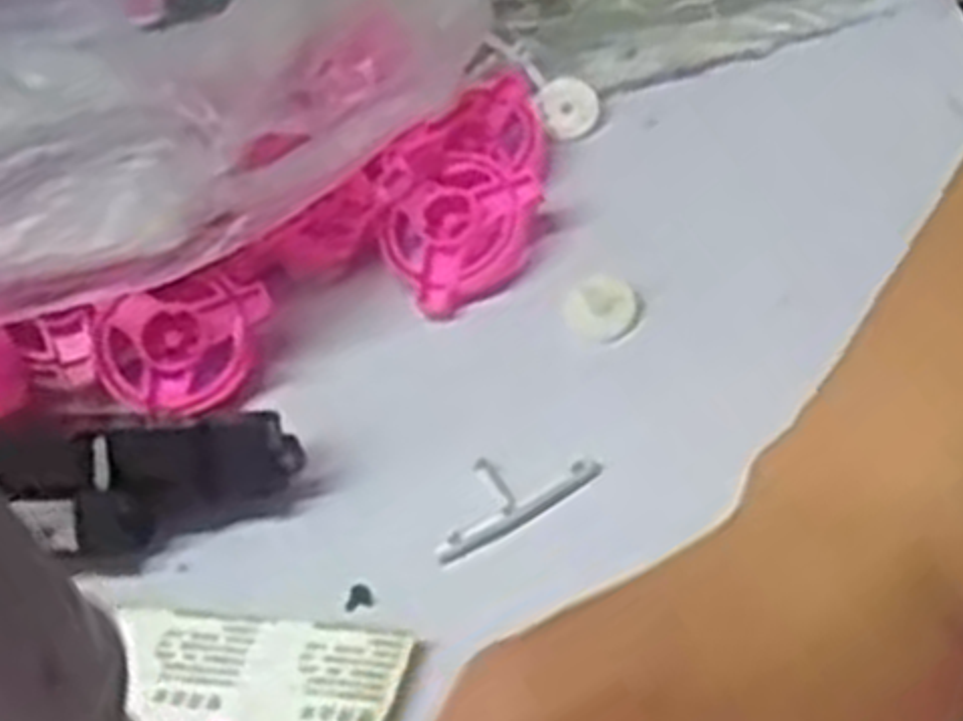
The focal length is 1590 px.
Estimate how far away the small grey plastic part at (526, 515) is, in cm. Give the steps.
Endpoints: (435, 554), (601, 463)
Actual size ≈ 5.4 cm
Size in pixels = √((601 - 435)² + (554 - 463)²) = 189 px
Depth = focal length · actual size / size in pixels = 1590 · 5.4 / 189 = 45.4 cm
